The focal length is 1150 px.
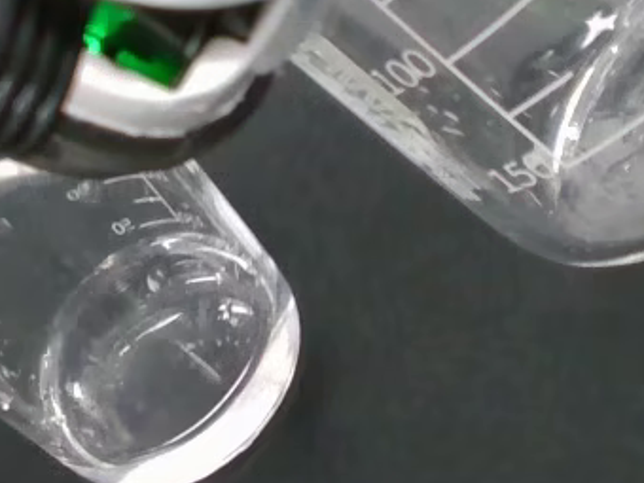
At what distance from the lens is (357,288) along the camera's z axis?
260 mm

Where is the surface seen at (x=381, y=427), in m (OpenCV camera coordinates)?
(0.012, 0.038, 0.237)

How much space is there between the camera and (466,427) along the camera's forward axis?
0.230 meters

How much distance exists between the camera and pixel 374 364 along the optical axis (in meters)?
0.247

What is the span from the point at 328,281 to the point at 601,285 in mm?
62

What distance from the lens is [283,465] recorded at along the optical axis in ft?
0.791

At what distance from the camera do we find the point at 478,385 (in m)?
0.235

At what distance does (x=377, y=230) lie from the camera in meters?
0.268

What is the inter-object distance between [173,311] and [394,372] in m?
0.050

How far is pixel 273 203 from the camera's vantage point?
0.286m

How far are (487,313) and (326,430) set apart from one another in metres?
0.042

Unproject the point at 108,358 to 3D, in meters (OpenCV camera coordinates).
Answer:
(-0.045, 0.025, 0.244)

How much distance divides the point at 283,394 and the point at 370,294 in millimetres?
30

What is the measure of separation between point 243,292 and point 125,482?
4.7 centimetres

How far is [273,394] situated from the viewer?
0.810 feet

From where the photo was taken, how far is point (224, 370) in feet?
0.797

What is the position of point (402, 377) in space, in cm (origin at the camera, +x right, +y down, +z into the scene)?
(1.7, 2.9, 24.2)

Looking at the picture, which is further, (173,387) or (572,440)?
(173,387)
